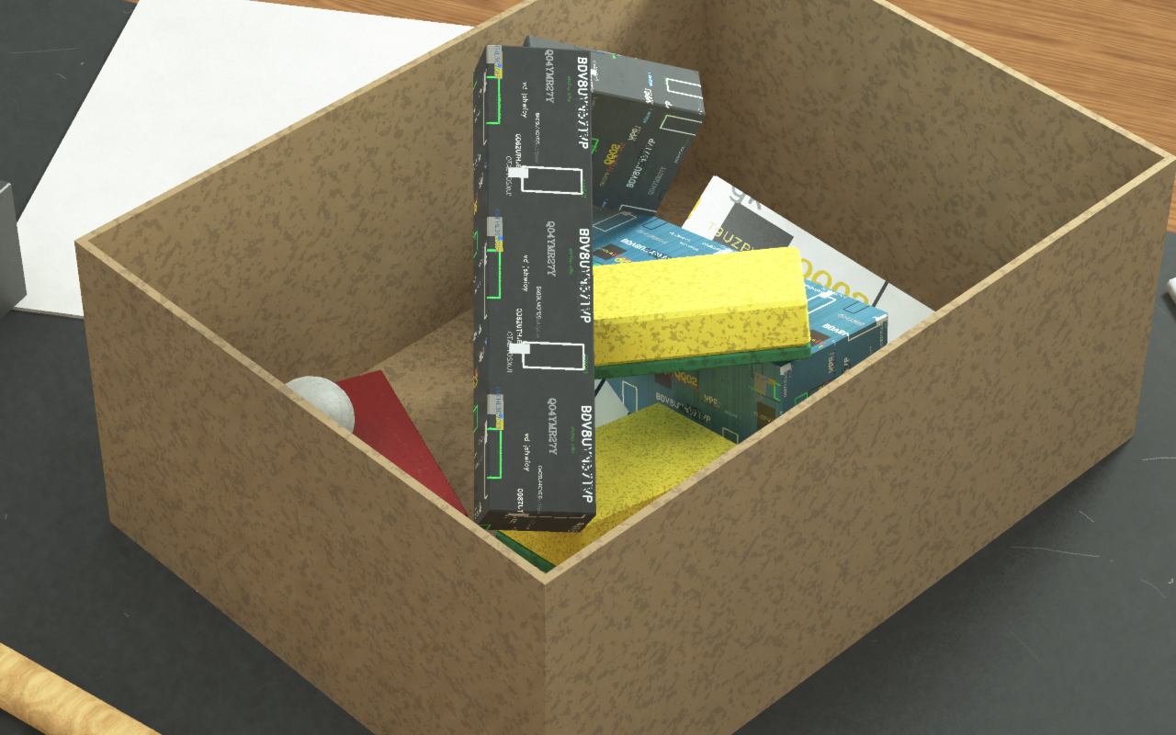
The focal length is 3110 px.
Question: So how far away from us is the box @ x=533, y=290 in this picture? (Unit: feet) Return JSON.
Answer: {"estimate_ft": 4.3}

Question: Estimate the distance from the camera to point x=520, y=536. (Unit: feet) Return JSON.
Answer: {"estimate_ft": 4.5}

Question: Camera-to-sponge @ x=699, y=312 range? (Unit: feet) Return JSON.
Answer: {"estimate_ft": 4.4}

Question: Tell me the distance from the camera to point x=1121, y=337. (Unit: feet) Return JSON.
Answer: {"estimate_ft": 4.8}

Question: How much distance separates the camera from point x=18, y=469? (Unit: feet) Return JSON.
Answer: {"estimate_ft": 4.9}

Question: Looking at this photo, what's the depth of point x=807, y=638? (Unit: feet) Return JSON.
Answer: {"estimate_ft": 4.5}

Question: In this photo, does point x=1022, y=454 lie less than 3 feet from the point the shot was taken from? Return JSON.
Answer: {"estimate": false}

